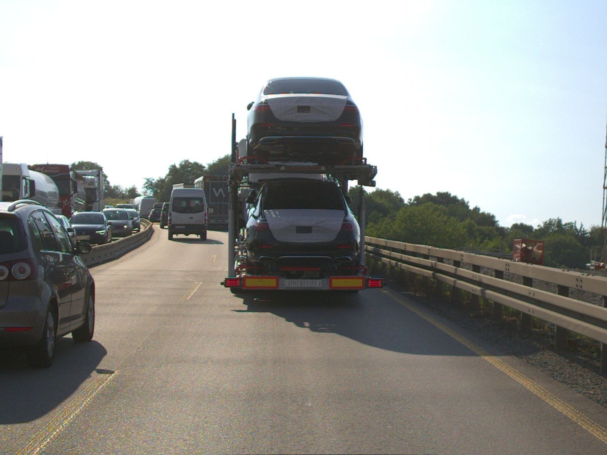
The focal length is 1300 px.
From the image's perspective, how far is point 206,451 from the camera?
8309 mm

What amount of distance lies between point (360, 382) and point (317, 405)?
59.1 inches

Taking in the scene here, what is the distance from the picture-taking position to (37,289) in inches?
455

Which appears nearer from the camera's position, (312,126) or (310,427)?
(310,427)

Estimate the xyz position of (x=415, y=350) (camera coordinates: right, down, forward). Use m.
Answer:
(1.24, 1.35, 14.39)

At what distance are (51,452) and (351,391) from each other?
351cm

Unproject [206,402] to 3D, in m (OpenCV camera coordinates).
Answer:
(-0.76, 1.38, 10.30)

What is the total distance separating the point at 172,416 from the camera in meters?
9.56

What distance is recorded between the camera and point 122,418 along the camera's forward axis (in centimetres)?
939

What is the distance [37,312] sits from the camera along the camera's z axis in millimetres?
11268

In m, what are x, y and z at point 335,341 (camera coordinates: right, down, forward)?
(0.37, 1.33, 15.15)

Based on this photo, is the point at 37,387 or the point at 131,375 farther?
the point at 131,375

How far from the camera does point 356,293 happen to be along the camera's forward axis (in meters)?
20.3

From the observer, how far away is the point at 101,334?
15.6 metres

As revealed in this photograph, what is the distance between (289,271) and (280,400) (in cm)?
1133

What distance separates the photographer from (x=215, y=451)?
826 centimetres

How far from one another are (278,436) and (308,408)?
1345 mm

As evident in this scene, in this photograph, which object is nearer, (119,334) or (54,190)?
(119,334)

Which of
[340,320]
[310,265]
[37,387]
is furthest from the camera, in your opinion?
[310,265]

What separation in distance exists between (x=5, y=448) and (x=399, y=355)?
6.36 m

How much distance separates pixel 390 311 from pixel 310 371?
24.9ft

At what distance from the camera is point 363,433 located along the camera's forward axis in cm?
897

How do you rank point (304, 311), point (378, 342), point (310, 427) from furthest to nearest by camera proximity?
point (304, 311) > point (378, 342) > point (310, 427)
